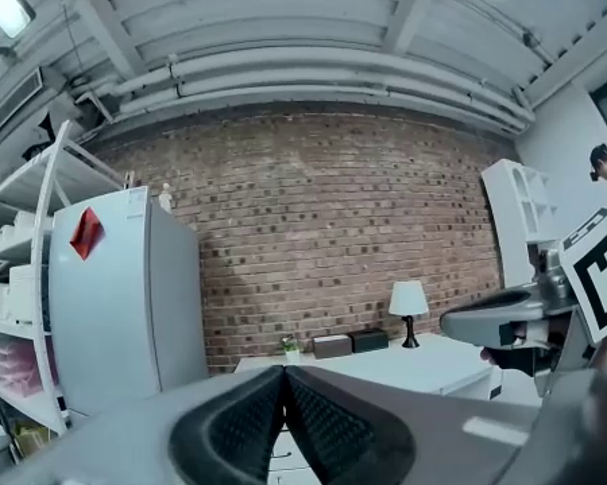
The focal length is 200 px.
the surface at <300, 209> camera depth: 1.30 metres
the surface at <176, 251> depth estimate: 0.80 metres
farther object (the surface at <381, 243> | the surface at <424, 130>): The surface at <424, 130>
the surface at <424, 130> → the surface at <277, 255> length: 1.67 metres
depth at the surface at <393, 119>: 1.58 metres
